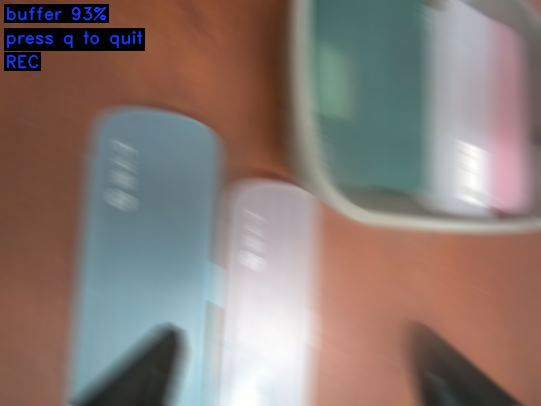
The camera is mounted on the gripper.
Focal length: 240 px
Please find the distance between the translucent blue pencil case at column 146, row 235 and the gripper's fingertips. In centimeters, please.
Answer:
11.5 cm
